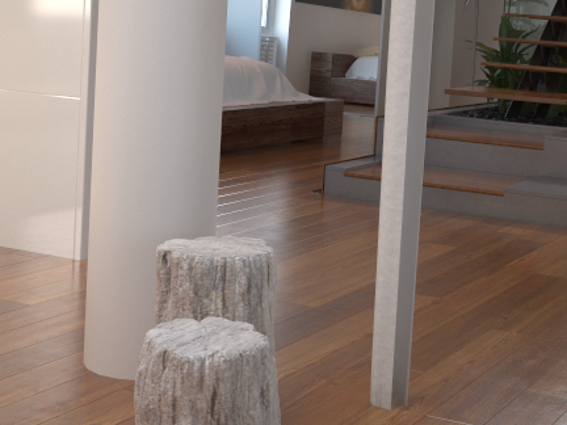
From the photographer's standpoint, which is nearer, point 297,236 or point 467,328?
point 467,328

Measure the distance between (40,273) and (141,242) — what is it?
126 cm

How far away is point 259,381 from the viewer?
2269 millimetres

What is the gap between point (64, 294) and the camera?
155 inches

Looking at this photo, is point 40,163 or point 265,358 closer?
point 265,358

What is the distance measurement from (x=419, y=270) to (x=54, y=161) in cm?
141

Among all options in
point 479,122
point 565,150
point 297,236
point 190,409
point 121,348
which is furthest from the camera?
point 479,122

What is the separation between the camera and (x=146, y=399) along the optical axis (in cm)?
227

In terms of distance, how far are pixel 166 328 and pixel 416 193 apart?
0.82 metres

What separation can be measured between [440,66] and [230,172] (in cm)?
456

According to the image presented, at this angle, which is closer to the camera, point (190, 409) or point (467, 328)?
point (190, 409)

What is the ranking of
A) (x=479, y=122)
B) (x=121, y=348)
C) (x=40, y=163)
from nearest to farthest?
(x=121, y=348), (x=40, y=163), (x=479, y=122)

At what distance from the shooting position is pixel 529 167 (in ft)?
20.2

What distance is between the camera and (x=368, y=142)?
8634 millimetres

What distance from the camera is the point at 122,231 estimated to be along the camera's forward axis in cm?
304

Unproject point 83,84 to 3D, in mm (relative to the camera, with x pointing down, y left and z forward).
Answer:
(-467, 718, 4318)

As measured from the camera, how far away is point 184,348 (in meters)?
2.24

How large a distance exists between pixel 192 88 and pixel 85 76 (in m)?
1.41

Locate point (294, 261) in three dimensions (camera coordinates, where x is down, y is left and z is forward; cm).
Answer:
(19, -5, 453)

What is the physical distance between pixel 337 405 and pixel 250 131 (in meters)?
4.93

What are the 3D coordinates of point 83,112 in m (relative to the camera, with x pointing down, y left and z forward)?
(-0.37, 0.72, 4.34)

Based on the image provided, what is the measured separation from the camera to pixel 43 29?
4.38 m

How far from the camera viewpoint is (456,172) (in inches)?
246
